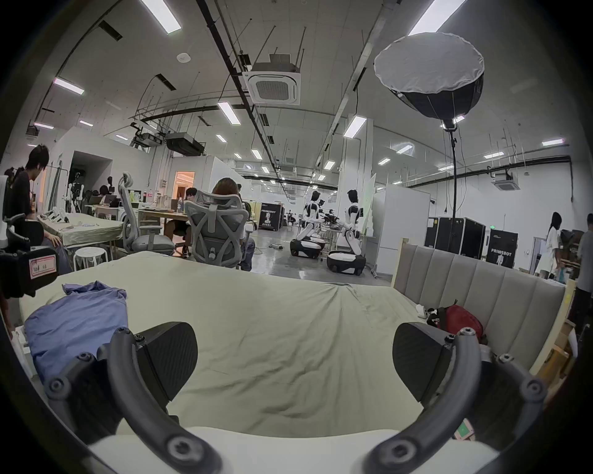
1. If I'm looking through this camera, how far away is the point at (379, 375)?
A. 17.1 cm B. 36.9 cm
B.
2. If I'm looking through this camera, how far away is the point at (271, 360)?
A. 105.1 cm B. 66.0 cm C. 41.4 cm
C.
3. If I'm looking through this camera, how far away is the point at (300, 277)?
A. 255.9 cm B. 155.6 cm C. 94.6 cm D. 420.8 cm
A.
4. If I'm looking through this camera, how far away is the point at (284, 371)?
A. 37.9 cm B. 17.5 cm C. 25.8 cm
A.
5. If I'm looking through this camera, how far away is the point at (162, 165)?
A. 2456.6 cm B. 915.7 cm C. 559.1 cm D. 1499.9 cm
C.
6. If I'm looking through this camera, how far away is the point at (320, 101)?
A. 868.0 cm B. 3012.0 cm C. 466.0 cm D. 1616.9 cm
C.
